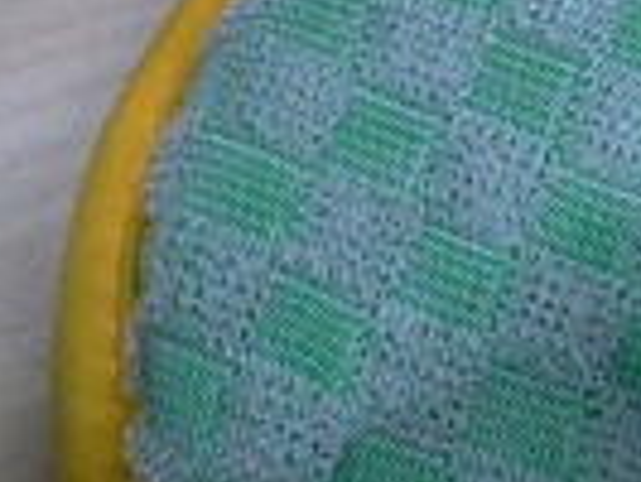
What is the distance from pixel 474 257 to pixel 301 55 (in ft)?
0.091

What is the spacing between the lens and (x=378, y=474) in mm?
100

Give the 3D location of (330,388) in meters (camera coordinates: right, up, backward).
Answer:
(0.001, -0.014, -0.102)

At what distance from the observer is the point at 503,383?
0.104 metres

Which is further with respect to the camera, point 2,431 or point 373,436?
point 2,431

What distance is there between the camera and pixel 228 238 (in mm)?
104

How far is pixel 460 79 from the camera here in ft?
0.363

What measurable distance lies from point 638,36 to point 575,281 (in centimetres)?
2.8

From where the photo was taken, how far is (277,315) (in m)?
0.103

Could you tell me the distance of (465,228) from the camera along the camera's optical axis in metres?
0.107

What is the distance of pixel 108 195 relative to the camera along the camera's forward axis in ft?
0.390

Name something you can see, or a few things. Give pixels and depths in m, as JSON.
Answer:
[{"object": "pot holder", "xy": [532, 368], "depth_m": 0.104}]

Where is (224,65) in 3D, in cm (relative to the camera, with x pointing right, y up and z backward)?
(-1.1, 1.9, -11.3)

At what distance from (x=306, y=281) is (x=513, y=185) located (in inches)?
0.92

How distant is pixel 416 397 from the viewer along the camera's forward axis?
10.2 cm

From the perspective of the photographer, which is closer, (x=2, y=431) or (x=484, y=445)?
(x=484, y=445)

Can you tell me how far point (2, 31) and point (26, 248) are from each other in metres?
0.031
